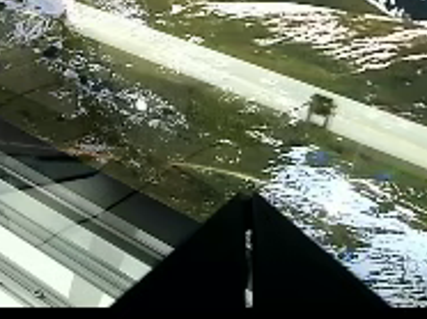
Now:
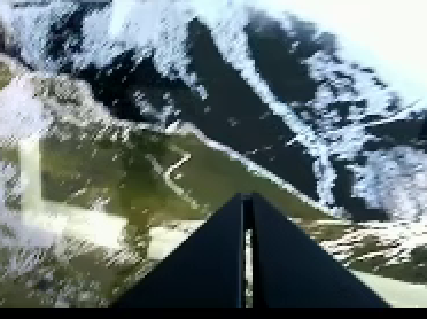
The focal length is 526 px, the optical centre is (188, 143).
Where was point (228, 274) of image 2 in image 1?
on the gripper
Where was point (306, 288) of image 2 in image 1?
on the gripper
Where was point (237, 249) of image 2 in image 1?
on the gripper
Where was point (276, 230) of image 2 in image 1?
on the gripper
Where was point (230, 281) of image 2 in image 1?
on the gripper
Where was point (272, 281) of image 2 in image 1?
on the gripper
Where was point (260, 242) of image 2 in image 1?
on the gripper
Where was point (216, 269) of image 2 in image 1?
on the gripper
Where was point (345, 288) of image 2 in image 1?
on the gripper
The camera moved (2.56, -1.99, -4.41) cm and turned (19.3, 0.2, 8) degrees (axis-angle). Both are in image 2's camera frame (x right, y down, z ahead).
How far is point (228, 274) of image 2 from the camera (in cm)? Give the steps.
Same point in image 1: it moves with the camera, so can't triangulate
Depth by eye ~ 11.2 cm
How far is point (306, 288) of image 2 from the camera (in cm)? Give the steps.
Same point in image 1: it moves with the camera, so can't triangulate
Depth by eye ~ 10.4 cm
